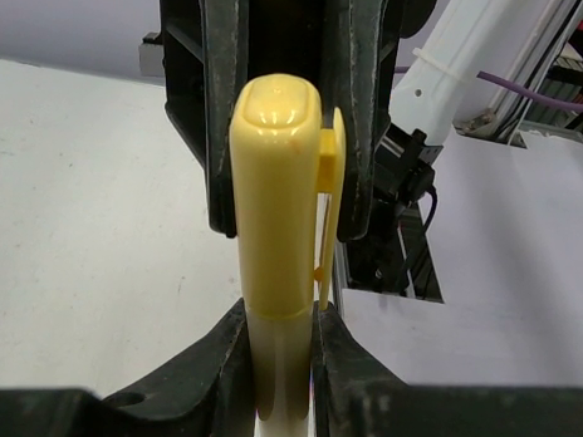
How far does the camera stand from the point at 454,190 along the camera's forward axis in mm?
708

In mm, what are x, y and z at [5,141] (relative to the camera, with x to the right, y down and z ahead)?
(-326, -88, 574)

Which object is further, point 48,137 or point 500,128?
point 500,128

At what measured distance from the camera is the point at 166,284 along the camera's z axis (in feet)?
1.577

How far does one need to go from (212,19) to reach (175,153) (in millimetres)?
540

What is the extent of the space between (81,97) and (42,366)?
390 millimetres

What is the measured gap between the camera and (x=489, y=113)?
816 millimetres

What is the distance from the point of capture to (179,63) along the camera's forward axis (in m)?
0.147

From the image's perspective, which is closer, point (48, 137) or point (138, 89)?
point (48, 137)

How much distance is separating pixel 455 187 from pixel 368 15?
2.124ft

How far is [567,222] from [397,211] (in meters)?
0.335

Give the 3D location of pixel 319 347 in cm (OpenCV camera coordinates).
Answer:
(0.6, 2.7, 10.1)

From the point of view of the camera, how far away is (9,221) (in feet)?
1.622

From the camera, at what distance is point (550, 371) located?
51.1 cm

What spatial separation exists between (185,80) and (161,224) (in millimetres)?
398

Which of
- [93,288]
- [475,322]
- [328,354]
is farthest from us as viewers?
[475,322]

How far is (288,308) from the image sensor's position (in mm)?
96

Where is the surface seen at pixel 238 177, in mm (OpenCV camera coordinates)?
(-8, -6, 79)

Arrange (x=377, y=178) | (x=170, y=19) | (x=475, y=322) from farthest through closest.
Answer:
(x=475, y=322)
(x=377, y=178)
(x=170, y=19)

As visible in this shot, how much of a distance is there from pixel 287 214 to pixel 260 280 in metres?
0.016

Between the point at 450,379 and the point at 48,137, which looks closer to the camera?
the point at 450,379

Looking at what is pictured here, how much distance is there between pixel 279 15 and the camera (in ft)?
0.486

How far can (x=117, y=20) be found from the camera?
0.714m
